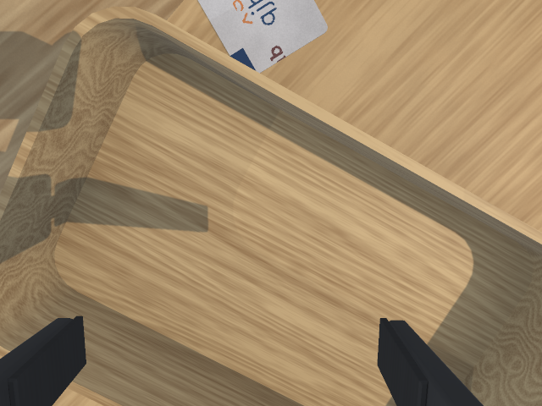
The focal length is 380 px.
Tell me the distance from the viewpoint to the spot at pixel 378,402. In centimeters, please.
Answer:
24.4 centimeters.
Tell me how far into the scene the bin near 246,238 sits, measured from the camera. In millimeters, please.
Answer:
227 millimeters.
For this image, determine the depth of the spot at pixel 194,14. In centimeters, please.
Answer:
20.9 centimeters.
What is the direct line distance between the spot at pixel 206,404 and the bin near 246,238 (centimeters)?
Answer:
9.2 centimeters.
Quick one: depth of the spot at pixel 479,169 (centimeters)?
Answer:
22.1 centimeters.
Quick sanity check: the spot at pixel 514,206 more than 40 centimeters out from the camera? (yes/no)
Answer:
No.
